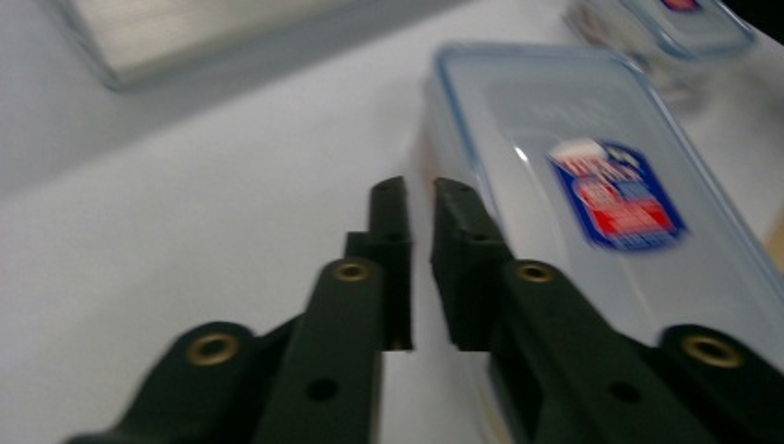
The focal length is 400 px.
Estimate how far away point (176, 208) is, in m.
0.20
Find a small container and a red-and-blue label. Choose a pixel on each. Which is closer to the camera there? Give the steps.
Small container: at (681, 36), depth ≈ 27.7 cm
Red-and-blue label: at (624, 209), depth ≈ 16.9 cm
Depths: 16.9 < 27.7
Closer: red-and-blue label
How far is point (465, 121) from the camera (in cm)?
17.3
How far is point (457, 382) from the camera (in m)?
0.18
